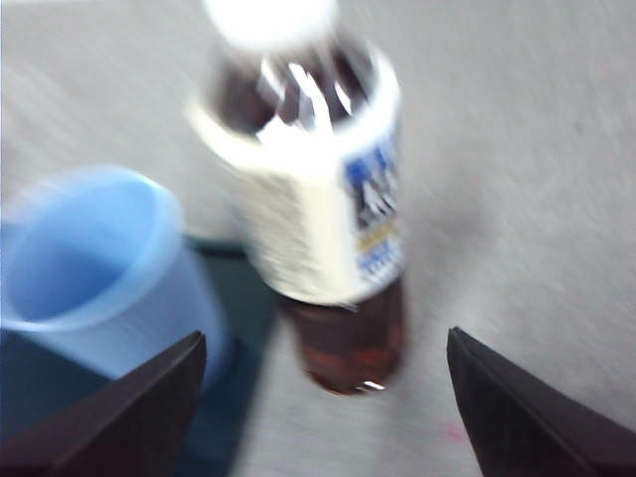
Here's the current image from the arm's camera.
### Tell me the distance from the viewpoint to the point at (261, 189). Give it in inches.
4.8 inches.

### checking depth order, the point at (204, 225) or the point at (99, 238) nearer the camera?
The point at (99, 238).

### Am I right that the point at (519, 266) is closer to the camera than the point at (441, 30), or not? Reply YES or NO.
YES.

